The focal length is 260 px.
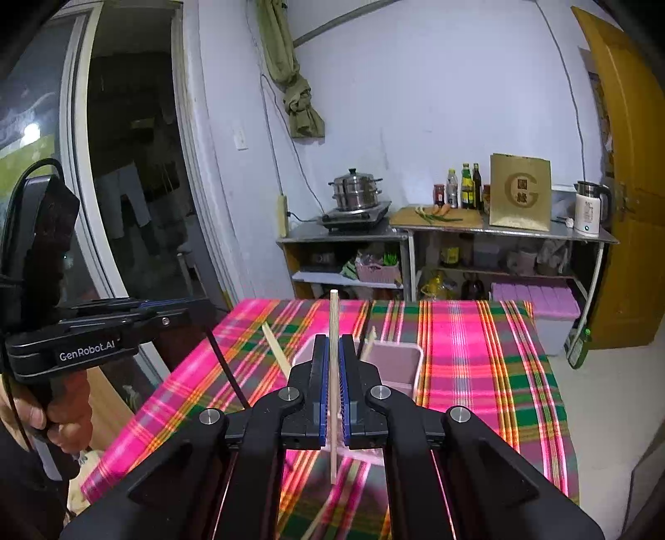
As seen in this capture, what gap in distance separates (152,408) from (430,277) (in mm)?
1493

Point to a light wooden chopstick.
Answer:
[276,347]

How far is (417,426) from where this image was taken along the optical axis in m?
0.063

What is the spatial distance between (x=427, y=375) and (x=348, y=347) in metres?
0.357

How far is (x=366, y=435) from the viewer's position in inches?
2.60

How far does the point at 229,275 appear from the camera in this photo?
1.276 meters

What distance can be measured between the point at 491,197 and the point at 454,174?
433 mm

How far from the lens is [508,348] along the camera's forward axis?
38.8 centimetres

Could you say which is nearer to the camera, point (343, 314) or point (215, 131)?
point (343, 314)

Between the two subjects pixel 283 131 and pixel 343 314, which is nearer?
pixel 343 314

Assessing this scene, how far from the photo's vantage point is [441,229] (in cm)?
101.4

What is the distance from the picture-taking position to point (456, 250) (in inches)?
52.53

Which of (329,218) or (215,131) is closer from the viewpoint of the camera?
(215,131)

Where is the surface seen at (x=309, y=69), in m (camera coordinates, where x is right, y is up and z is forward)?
(-0.142, 1.414, 1.296)

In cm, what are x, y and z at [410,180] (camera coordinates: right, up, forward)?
(48.3, 59.4, 141.4)

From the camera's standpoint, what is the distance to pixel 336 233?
1292 millimetres

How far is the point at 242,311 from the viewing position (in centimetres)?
70.7

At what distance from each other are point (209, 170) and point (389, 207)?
3.310 ft

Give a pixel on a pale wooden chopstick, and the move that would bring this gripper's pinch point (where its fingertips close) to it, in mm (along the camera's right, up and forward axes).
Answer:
[333,328], offset (0, 13, -9)

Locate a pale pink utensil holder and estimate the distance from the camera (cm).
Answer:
(395, 365), 29.9 cm
